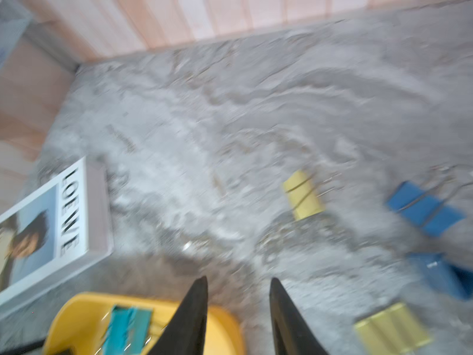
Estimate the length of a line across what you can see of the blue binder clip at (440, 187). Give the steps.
Real size ≈ 8.0 cm
Opposite edges: (414, 225), (457, 164)
Size in the image = √((457 − 414)² + (225 − 164)²) = 75 px
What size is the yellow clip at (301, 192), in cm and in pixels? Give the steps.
Real size ≈ 5.7 cm
Opposite edges: (294, 173), (310, 215)
Size in the image = √((310 − 294)² + (215 − 173)²) = 45 px
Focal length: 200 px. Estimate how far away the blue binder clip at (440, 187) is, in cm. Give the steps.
Depth = focal length × real size / size in the image = 200 × 8.0 / 75 = 21.3 cm
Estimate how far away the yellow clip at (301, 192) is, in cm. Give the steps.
Depth = focal length × real size / size in the image = 200 × 5.7 / 45 = 25.3 cm
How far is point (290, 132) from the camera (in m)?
0.297
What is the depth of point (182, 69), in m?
0.425
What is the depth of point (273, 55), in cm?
35.6
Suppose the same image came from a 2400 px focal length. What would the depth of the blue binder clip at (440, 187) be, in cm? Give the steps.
Depth = focal length × real size / size in the image = 2400 × 8.0 / 75 = 256.0 cm
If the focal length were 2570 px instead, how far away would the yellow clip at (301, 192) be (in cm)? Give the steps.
Depth = focal length × real size / size in the image = 2570 × 5.7 / 45 = 325.5 cm
